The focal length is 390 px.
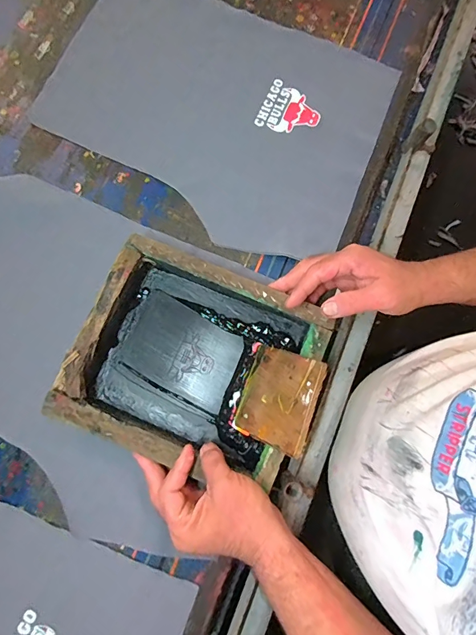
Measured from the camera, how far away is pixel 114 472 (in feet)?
1.611

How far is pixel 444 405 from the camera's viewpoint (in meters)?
0.325

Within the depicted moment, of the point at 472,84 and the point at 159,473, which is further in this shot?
the point at 472,84

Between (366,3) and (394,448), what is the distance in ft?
2.078

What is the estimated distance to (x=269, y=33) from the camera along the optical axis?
1.837ft

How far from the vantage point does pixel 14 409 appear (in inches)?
19.13

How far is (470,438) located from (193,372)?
1.001 feet

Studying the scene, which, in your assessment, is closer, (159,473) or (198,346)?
(159,473)

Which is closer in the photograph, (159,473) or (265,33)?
(159,473)

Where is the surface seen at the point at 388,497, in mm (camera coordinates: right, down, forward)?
(131, 155, 340)

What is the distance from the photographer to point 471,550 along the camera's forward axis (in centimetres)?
28.0

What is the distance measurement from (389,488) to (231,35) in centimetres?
63.1

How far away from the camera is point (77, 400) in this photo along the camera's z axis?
1.463ft

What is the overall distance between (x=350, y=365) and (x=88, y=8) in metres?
0.656

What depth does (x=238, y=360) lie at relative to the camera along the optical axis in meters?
0.493

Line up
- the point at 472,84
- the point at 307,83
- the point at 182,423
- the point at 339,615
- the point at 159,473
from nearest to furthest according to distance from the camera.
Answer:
the point at 339,615 → the point at 159,473 → the point at 182,423 → the point at 307,83 → the point at 472,84

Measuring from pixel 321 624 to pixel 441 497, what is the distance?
16.1 centimetres

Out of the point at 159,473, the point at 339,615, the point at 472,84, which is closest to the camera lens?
the point at 339,615

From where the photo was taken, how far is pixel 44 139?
547mm

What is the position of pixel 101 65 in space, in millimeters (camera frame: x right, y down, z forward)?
(-197, -364, 555)

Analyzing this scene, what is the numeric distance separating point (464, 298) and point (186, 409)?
1.114 feet

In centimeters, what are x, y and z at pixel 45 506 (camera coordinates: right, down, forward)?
(-22.1, 21.8, 47.8)

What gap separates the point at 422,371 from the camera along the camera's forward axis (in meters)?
0.373
